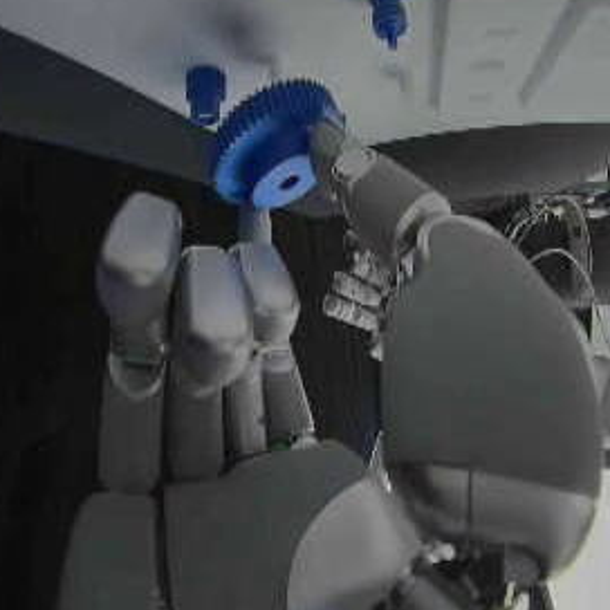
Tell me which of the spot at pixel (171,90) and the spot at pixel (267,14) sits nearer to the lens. spot at pixel (267,14)
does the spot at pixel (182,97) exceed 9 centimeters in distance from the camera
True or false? true
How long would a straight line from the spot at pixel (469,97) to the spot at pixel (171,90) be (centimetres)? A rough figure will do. 19
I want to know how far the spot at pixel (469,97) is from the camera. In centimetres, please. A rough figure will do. 16
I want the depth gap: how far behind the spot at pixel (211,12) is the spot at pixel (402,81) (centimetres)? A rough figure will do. 6
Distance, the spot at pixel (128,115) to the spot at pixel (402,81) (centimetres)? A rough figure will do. 19
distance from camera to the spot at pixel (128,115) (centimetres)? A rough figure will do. 18
